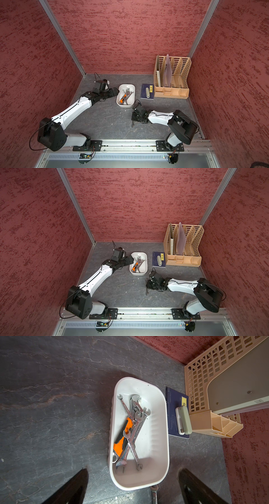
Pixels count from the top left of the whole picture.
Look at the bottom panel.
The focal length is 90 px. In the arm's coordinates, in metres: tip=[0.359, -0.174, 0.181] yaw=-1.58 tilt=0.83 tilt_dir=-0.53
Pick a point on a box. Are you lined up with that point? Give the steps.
Box: pixel (164, 423)
Spot straight below the gripper: (101, 454)
Gap right in the picture ≈ 0.166 m
Gap up in the picture ≈ 0.081 m
Picture right, in the arm's axes = (cos(yaw), sin(yaw)) = (cos(-1.58), sin(-1.58)) = (-0.009, -1.000)
Picture up, in the arm's axes = (-sin(yaw), cos(yaw)) = (1.000, -0.009)
Move = gap right × picture right + gap up × picture up = 0.166 × (-0.009, -1.000) + 0.081 × (1.000, -0.009) = (0.080, -0.167) m
Goal = tip + move = (0.359, -0.174) + (0.080, -0.167) = (0.439, -0.341) m
Length of the move = √(0.080² + (-0.167)²) = 0.185 m
Lined up (within 0.02 m)? 0.185 ≥ 0.02, so no
